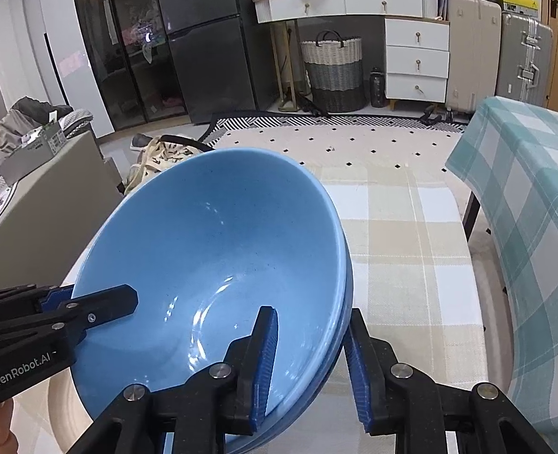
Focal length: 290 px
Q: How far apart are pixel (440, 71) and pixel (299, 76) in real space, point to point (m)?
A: My estimate is 0.88 meters.
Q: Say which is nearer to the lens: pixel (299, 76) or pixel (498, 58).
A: It looks like pixel (498, 58) is nearer.
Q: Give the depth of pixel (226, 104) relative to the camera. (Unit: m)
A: Depth: 1.62 meters.
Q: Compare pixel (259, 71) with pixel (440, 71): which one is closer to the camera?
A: Pixel (440, 71) is the nearer one.
